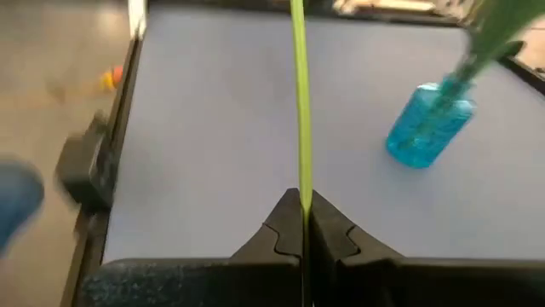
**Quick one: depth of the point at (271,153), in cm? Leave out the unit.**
30.9

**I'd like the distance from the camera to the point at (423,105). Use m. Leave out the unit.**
0.293

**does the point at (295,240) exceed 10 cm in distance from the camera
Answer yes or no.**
No

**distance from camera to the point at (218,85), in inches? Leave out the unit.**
14.8

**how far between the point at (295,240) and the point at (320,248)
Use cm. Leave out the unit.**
1.1

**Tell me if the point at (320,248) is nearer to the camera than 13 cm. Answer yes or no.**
Yes

